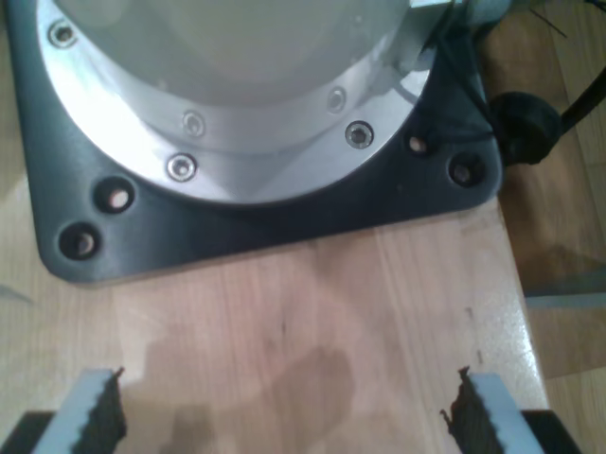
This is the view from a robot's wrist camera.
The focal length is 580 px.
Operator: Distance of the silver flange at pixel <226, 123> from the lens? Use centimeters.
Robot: The depth is 15.0 cm.
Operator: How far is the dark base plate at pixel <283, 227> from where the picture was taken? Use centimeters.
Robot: It's 18.2 cm away.
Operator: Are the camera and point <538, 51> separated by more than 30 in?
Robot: Yep.
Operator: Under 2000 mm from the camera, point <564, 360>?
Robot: Yep.
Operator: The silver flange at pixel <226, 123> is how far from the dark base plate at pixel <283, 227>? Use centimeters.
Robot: I'd say 4.4 cm.
